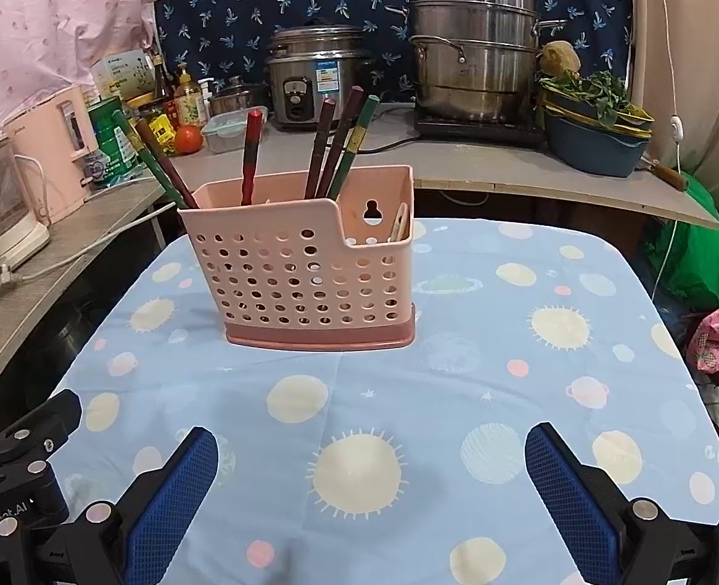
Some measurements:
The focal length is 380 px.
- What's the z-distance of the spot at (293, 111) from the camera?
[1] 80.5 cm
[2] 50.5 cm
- [1]
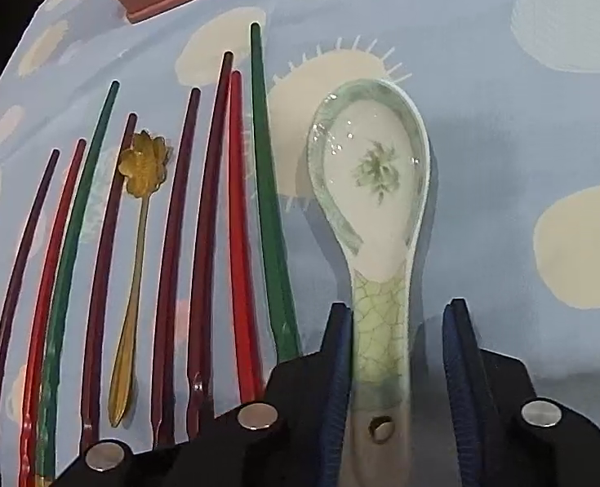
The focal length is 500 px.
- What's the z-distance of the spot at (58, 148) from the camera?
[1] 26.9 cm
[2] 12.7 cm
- [1]
